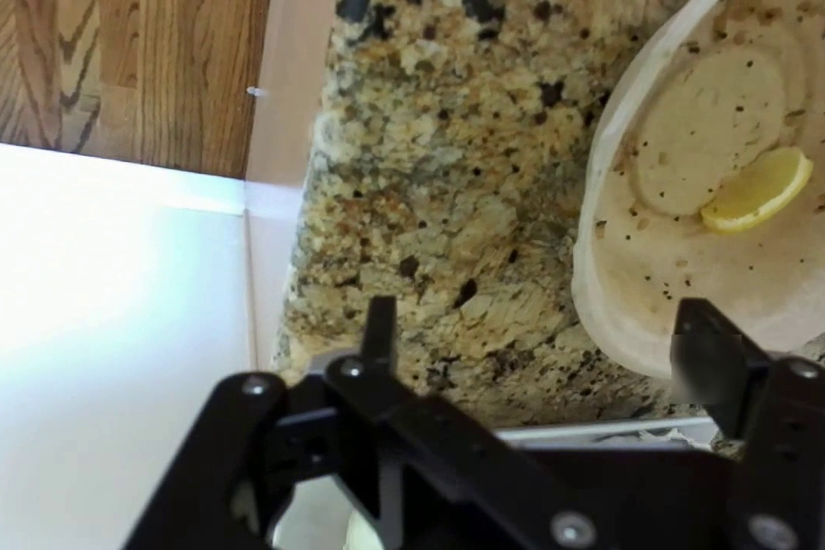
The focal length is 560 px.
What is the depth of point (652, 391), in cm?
36.3
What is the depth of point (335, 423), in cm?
11.4
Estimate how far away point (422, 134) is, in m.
0.225
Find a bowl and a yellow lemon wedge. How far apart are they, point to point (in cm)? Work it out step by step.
Bowl: pixel (765, 75), depth ≈ 26.2 cm
Yellow lemon wedge: pixel (762, 188), depth ≈ 28.1 cm
Difference across the image ≈ 5.1 cm
Depth difference = 28.1 − 26.2 = 1.9 cm
Total distance = √(difference across the image² + depth difference²) = √(5.1² + 1.9²) = 5.4 cm
